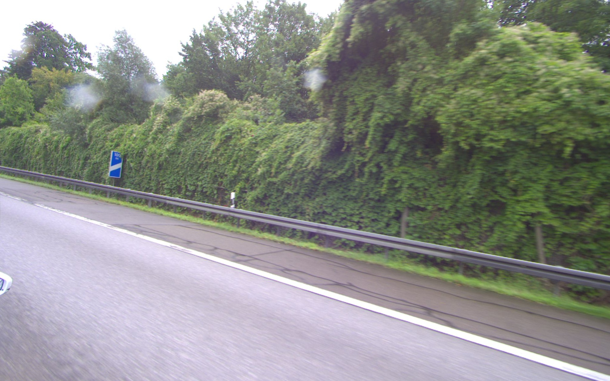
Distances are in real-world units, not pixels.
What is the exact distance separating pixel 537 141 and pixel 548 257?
10.1 feet

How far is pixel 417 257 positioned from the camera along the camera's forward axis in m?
10.7

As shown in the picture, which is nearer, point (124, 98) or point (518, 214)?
point (518, 214)

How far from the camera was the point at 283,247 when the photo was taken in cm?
930

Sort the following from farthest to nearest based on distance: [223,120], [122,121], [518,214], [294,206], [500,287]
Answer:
[122,121], [223,120], [294,206], [518,214], [500,287]

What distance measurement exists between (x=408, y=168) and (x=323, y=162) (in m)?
3.11

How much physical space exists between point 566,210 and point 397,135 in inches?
192

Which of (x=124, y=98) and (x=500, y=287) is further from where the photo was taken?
(x=124, y=98)

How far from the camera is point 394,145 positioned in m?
9.61

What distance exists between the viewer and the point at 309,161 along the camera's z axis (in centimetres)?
1184

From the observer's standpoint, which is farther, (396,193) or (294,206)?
(294,206)

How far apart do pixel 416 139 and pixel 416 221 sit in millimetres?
2513

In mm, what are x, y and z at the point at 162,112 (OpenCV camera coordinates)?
(-8515, -4919, 18525)

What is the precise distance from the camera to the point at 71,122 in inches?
833

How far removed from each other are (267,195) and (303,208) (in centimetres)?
229

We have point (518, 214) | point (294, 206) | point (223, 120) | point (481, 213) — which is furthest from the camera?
point (223, 120)

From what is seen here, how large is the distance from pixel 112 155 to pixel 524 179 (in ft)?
66.4

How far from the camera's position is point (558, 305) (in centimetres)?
647

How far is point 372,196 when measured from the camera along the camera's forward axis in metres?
10.8

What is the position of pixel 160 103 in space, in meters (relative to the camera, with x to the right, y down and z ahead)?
(-8.53, -5.43, 18.39)

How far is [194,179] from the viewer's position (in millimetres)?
16208

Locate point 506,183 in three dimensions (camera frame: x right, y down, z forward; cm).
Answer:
(555, -40, 868)

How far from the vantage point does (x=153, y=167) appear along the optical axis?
17538mm
